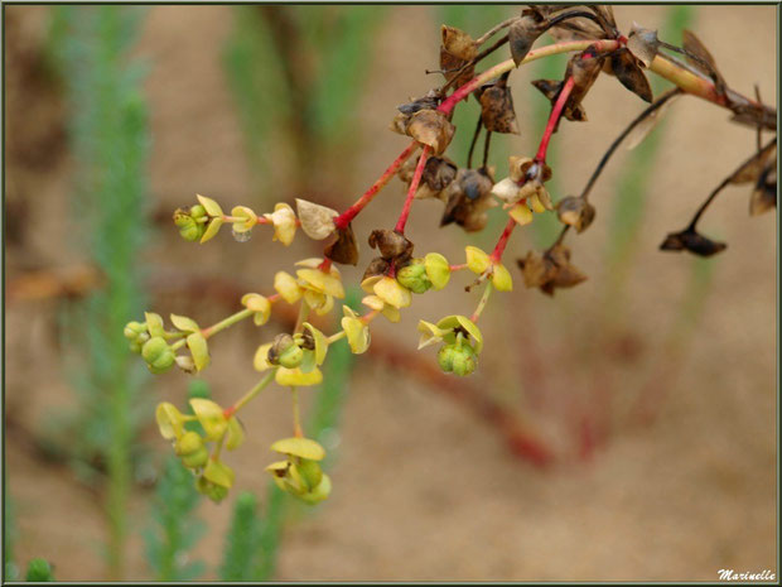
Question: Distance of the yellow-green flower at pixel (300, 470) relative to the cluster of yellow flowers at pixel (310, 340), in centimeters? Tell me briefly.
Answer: Looks like 1.8 cm.

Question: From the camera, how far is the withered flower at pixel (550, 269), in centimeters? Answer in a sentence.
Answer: It's about 20.4 cm away.

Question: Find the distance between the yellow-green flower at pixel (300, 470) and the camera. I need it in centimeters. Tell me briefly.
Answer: Depth: 18.1 cm.

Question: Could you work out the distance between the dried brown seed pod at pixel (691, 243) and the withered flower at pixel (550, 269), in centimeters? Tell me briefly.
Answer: About 2.3 cm, straight-line.

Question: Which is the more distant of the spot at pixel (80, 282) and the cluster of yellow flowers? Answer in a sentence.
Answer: The spot at pixel (80, 282) sits farther back.

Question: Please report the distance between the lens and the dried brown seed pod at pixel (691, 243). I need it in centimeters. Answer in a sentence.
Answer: It's 21.2 cm away.

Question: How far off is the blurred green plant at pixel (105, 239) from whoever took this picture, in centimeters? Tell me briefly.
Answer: 30.5 cm or so.

